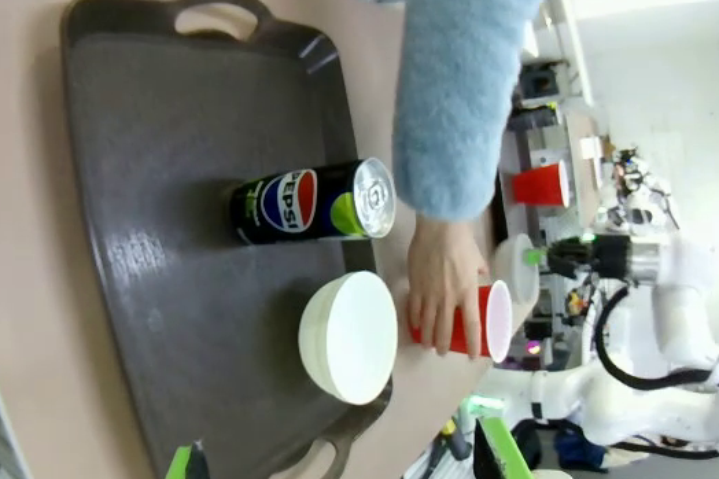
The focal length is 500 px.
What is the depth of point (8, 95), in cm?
23.6
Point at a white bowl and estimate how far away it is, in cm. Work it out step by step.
Pixel: (350, 336)
Edge pixels: (348, 273), (348, 404)
Span in the image = 404 - 273 = 131 px
Physical span ~ 10.6 cm
Depth = focal length * physical span / span in the image = 500 * 10.6 / 131 = 40.5 cm
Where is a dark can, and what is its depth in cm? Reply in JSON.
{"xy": [308, 199], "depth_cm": 31.4}
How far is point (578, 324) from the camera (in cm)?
233.6
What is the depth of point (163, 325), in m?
0.32
